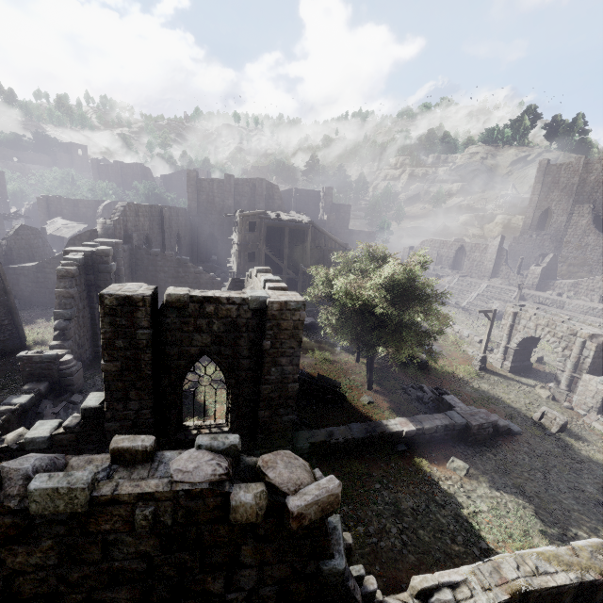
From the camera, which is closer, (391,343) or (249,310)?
(249,310)

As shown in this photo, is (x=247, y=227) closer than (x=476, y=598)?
No

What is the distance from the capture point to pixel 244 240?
93.4ft

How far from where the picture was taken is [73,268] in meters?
15.1

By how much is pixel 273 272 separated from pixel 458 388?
20004 millimetres

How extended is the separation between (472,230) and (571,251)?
38.7 meters

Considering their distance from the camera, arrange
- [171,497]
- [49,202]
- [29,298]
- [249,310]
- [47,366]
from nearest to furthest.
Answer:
[171,497]
[249,310]
[47,366]
[29,298]
[49,202]

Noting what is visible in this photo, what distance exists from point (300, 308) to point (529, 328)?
20.3m

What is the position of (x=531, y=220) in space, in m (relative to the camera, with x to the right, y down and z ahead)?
(41.38, -14.64, 54.16)

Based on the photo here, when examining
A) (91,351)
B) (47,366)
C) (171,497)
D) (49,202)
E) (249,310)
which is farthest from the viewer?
(49,202)

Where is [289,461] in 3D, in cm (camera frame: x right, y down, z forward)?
(-16, 215, 406)

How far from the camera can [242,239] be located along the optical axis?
2841 centimetres

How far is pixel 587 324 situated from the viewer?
20.0m

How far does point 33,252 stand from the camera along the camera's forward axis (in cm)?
2786

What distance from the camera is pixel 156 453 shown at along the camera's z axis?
3797 millimetres

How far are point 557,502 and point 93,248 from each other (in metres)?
25.0

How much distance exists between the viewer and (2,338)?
1688cm

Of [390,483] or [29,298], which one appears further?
[29,298]

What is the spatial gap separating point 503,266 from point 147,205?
4408cm

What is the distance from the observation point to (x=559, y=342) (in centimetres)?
1995

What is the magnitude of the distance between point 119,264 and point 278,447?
17.6 meters

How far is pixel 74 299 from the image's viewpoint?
15438mm

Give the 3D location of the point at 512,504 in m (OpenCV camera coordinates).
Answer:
(7.80, 7.52, 11.16)
